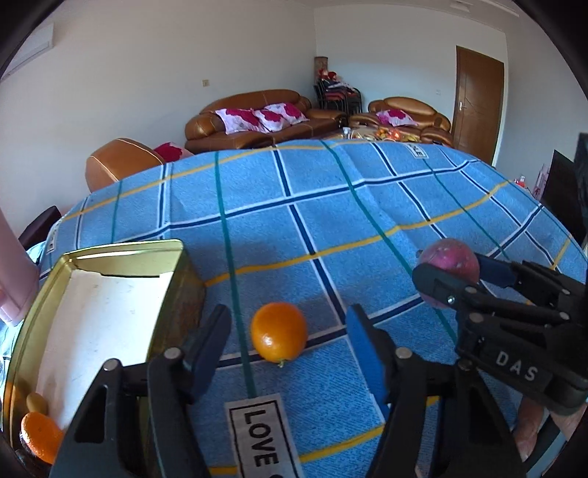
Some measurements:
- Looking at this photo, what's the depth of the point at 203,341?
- 8.2 cm
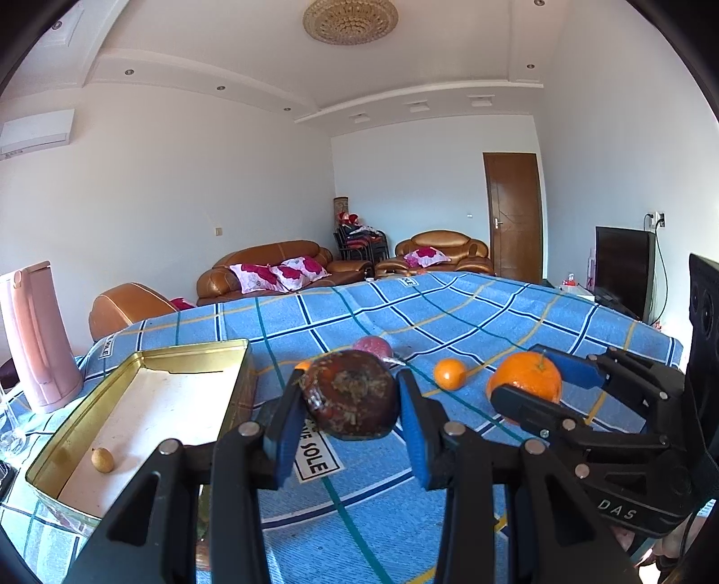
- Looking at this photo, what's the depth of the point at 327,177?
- 429.2 cm
